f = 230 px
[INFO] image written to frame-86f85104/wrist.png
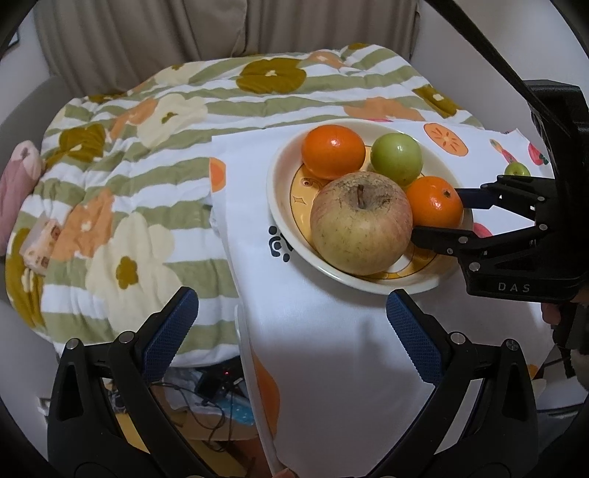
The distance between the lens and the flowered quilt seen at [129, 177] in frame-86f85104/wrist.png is 20 inches.
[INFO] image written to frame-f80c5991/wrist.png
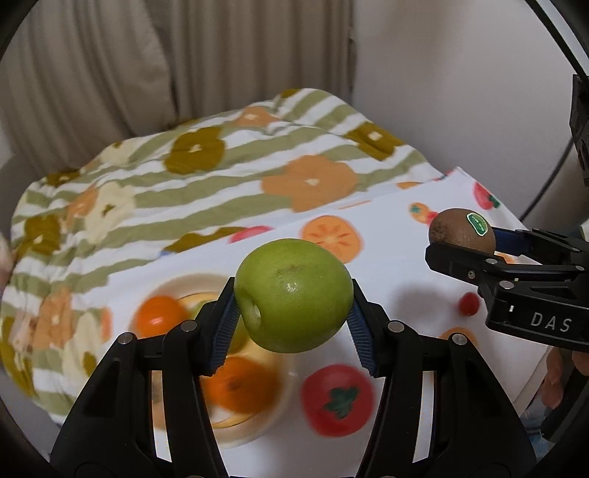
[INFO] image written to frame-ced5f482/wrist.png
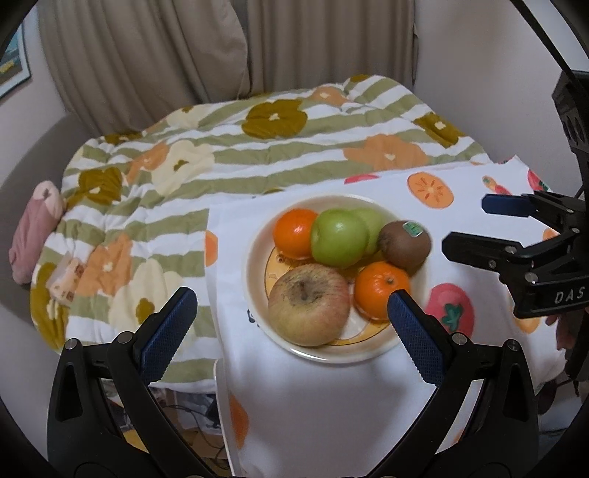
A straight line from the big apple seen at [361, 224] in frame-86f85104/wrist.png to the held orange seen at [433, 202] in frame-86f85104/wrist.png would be 3 inches long.
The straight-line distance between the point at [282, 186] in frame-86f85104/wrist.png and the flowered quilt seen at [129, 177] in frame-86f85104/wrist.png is 22 inches.
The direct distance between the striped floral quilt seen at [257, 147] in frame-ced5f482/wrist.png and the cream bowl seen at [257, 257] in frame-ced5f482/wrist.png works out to 23 inches.
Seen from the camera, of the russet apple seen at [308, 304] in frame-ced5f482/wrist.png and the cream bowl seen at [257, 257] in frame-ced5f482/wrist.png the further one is the cream bowl.
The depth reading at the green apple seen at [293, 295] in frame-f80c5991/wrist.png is 3 inches.
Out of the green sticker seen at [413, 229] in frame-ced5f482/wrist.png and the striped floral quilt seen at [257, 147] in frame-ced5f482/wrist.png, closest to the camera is the green sticker.
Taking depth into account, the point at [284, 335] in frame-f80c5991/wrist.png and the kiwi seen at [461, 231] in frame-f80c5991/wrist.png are 5 inches apart.
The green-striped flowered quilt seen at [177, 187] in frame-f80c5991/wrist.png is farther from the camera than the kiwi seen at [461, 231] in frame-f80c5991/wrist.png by 22 inches.
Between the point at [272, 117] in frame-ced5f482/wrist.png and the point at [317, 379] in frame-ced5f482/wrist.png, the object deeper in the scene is the point at [272, 117] in frame-ced5f482/wrist.png.
